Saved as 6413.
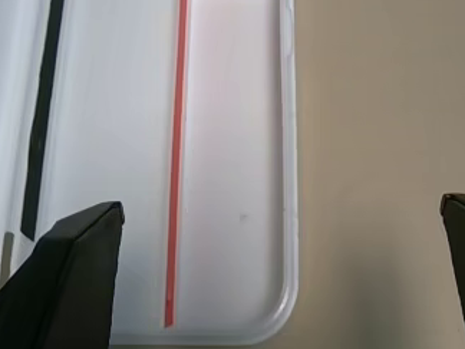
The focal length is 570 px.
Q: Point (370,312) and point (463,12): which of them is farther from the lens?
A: point (463,12)
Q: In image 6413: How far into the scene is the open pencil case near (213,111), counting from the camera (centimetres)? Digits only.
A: 19.3
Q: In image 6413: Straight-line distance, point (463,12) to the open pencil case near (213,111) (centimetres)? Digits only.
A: 9.6
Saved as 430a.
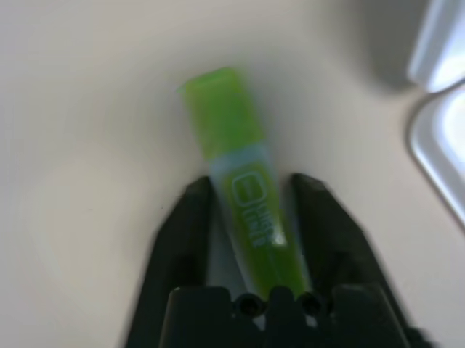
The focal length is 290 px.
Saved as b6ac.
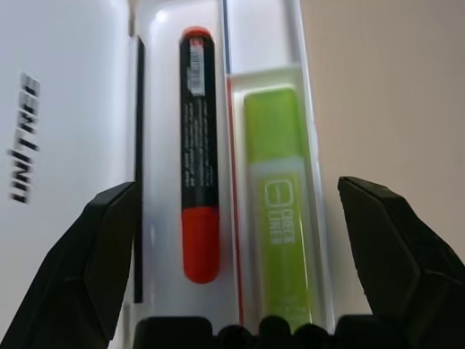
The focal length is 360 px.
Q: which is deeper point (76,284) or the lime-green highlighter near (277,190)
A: lime-green highlighter near (277,190)
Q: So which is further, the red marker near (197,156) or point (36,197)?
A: red marker near (197,156)
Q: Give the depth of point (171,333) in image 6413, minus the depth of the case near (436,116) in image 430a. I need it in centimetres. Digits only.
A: 6.0
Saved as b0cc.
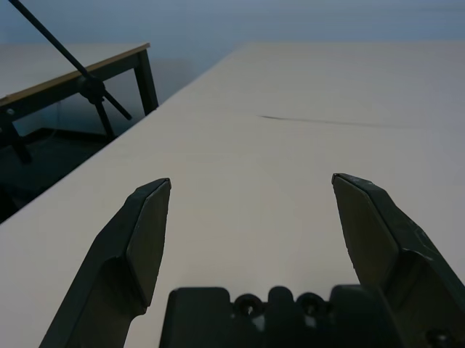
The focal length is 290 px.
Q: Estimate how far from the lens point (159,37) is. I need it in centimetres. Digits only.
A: 147.6
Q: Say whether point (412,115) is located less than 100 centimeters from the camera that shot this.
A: Yep
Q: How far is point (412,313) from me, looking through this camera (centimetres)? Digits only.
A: 7.4
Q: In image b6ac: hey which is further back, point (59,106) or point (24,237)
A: point (59,106)
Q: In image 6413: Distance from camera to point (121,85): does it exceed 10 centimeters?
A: Yep
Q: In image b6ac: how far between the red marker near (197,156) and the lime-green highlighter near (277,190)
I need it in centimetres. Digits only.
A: 3.9
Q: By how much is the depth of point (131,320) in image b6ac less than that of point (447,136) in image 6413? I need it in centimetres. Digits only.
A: 3.2
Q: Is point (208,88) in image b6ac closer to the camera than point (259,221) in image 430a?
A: Nope
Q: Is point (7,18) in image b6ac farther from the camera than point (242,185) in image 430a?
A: Yep
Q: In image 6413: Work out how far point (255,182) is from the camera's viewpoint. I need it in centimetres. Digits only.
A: 18.2
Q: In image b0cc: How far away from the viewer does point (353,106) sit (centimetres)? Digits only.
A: 46.8
